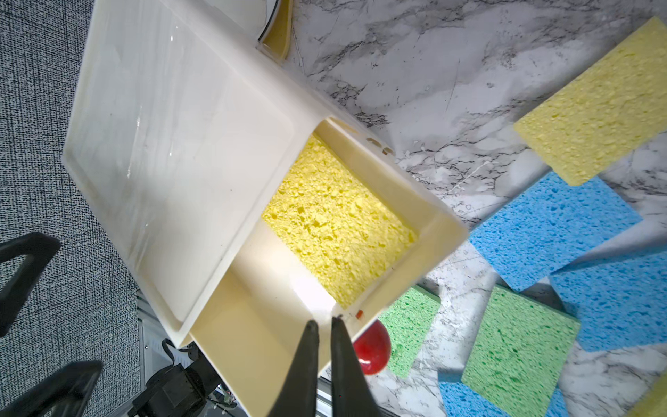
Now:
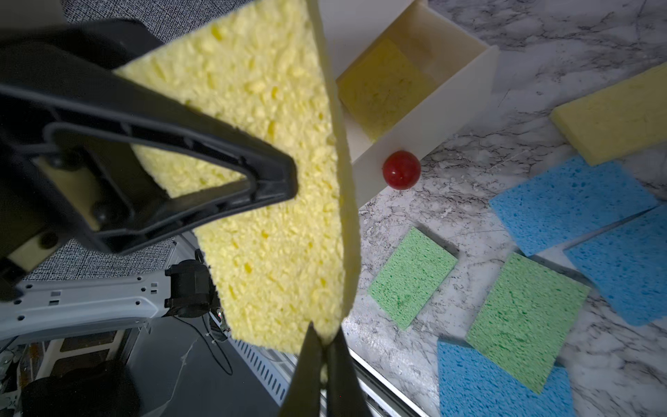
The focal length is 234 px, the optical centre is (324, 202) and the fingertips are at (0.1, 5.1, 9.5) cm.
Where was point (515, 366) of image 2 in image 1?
[512, 406]
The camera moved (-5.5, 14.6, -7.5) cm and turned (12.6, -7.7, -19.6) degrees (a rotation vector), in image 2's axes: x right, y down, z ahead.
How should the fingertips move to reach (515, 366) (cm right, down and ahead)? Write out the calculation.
Same point in image 1: (512, 406)
Lens distortion: small
With the camera's turn undone = (512, 406) rotated by (-12.6, 7.7, 19.6) degrees = (514, 655)
Shift in y = 655 - 366 = 289 px
Pixels from centre = 655 - 202 = 453 px
Depth = (focal length * move down - pixels from centre * move ahead) / shift = (234 * 14.6 - 453 * (-7.5)) / 289 = (3416.4 - (-3397.5)) / 289 = 6813.9 / 289 = 23.6 cm
Right of the camera ≈ 19.3 cm
Down from the camera ≈ 15.5 cm
Offset = (right, down, depth) - fingertips = (19.3, 15.5, 23.6) - (0.1, 5.1, 9.5) = (19.2, 10.4, 14.1) cm
Is that point where the fingertips would close? no
